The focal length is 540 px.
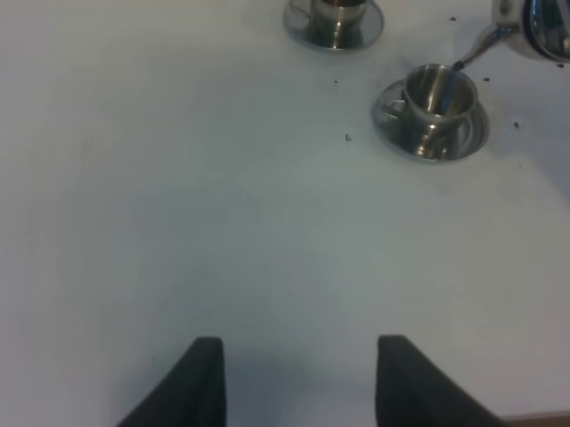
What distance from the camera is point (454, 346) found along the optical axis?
355mm

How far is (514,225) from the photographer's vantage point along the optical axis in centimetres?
40.7

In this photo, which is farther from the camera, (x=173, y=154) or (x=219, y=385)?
(x=173, y=154)

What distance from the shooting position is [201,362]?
10.5 cm

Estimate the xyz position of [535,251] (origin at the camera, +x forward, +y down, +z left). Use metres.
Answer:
(0.396, 0.025, -0.179)

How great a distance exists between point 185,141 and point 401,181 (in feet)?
0.570

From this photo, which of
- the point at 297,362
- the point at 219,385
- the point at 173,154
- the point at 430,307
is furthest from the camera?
the point at 173,154

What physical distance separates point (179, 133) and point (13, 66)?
0.161 meters

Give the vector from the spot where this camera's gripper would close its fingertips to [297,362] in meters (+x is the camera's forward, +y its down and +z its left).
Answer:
(0.220, 0.062, -0.002)

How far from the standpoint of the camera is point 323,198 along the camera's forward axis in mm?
411

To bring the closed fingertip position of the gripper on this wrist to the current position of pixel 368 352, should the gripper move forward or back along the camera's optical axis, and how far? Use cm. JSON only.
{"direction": "forward", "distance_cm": 22.6}

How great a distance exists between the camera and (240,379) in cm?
33.6

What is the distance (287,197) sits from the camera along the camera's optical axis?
16.11 inches

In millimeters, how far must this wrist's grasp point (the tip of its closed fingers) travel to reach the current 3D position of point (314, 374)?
227

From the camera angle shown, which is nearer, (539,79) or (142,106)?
(142,106)

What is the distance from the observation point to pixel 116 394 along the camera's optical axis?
1.074 ft

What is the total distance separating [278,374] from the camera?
33.9 cm

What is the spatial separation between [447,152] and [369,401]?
0.206 metres

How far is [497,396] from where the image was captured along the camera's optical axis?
1.113ft

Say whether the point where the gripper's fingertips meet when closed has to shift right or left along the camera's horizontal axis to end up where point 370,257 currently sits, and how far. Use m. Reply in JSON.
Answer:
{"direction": "right", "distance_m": 0.054}

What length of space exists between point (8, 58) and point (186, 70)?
152mm

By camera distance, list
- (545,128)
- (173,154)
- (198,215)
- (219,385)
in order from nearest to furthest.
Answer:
(219,385)
(198,215)
(173,154)
(545,128)

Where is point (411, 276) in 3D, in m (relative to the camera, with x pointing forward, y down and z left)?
(0.380, 0.042, -0.086)

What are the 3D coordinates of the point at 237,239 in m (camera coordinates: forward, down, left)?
(0.388, 0.016, 0.038)

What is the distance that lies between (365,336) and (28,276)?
0.228 m

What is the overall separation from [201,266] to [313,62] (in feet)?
0.732
